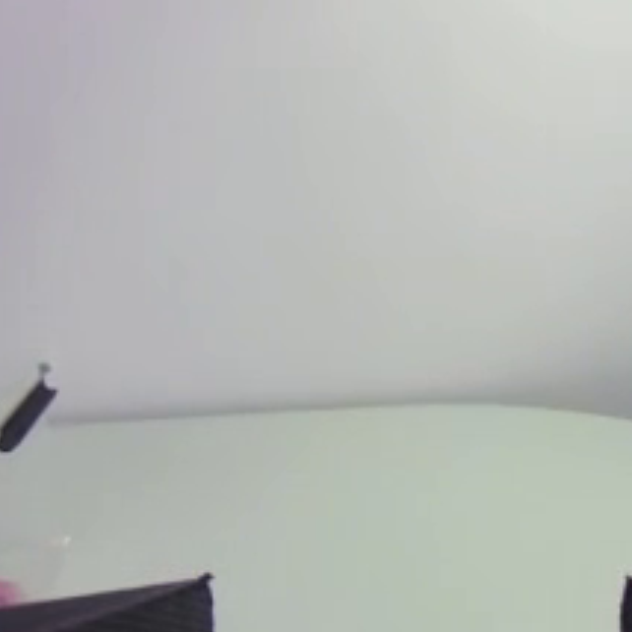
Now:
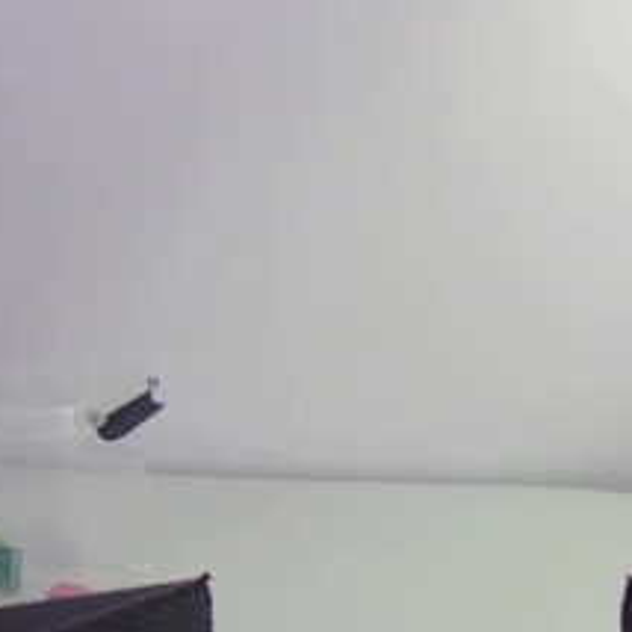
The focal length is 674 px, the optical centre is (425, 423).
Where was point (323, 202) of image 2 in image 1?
[206, 136]
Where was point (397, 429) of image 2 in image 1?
[299, 358]
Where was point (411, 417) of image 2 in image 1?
[313, 346]
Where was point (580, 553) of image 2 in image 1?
[485, 484]
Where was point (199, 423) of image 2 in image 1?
[103, 371]
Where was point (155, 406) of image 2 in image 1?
[49, 393]
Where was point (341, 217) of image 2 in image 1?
[226, 150]
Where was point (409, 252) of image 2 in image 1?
[298, 180]
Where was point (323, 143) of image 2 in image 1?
[203, 75]
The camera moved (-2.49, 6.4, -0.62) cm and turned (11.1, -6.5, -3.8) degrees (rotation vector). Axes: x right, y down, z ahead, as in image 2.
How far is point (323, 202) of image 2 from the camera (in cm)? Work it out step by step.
Same point in image 1: (206, 136)
Lens distortion: too large to triangulate
Estimated depth: about 73.6 cm
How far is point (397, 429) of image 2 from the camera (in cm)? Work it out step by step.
Same point in image 1: (299, 358)
Lens distortion: small
Corrected for the turn = (299, 358) rotated by (-11.1, 6.5, 3.8) degrees = (377, 483)
Disparity in y = 483 - 429 = 54 px
Pixels from centre = 483 - 423 = 60 px
Depth = (focal length * move down - pixels from centre * move ahead) / disparity = (674 * 6.4 - 60 * (-0.62)) / 54 = (4313.6 - (-37.2)) / 54 = 4350.8 / 54 = 80.6 cm
